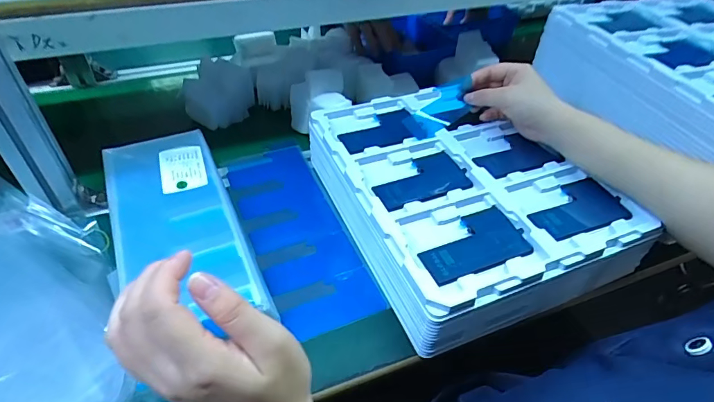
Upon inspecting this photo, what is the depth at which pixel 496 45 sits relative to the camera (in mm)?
963

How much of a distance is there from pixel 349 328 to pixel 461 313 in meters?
0.116

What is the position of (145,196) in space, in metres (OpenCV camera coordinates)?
(-0.240, -0.005, 0.487)

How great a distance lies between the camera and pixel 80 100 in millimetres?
746

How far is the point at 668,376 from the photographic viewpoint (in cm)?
21.9

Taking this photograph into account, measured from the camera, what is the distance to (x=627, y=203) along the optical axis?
0.464m

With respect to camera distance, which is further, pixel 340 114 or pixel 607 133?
pixel 340 114

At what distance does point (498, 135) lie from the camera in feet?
1.791

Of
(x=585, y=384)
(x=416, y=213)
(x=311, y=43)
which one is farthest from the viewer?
(x=311, y=43)

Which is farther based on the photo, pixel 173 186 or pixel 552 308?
pixel 173 186

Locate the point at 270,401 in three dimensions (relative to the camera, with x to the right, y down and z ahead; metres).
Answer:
(-0.048, 0.112, 0.240)

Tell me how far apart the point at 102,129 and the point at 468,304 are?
765mm

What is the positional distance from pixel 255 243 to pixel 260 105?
0.983 feet

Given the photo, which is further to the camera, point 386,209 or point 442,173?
point 442,173

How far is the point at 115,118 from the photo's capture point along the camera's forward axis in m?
0.793

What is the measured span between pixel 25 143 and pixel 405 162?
1.321ft

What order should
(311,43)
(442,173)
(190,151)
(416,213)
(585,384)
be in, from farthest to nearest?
1. (311,43)
2. (190,151)
3. (442,173)
4. (416,213)
5. (585,384)

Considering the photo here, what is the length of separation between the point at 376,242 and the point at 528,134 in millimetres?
240

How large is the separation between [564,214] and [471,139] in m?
0.147

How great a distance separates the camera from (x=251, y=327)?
237mm

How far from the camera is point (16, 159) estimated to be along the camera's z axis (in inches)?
17.55

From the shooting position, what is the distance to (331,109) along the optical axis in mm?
565

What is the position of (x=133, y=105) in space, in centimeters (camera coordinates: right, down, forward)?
(-39.6, -17.0, 76.1)
